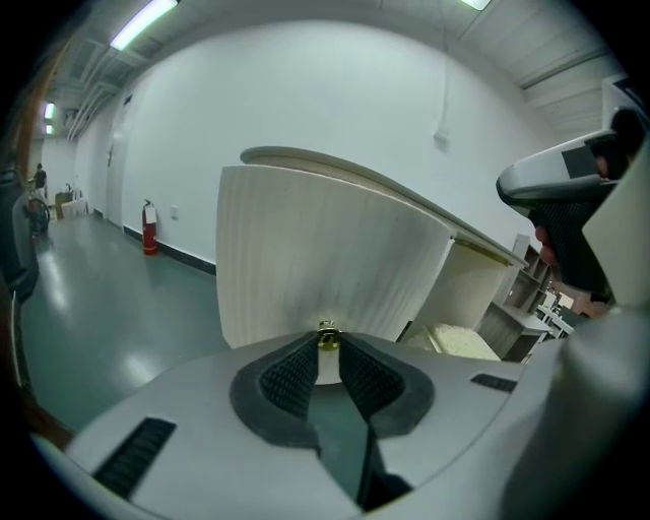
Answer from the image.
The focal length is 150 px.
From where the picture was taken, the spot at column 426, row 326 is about 461 millimeters away.
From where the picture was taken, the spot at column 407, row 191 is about 254 millimeters away.
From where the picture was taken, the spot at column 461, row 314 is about 460 millimeters away.
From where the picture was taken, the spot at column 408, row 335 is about 711 millimeters away.
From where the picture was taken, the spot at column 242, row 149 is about 747 millimeters away.
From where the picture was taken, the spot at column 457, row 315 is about 475 millimeters away.
